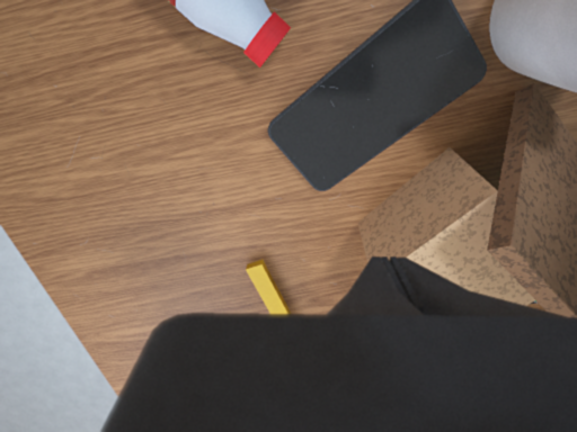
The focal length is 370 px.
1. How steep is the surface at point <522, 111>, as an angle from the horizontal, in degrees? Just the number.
90
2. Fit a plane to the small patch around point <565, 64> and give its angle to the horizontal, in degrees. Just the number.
90
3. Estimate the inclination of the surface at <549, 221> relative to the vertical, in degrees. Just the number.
35
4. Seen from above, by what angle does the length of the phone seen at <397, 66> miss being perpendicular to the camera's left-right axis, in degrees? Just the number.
45
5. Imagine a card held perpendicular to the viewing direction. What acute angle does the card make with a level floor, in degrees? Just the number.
29
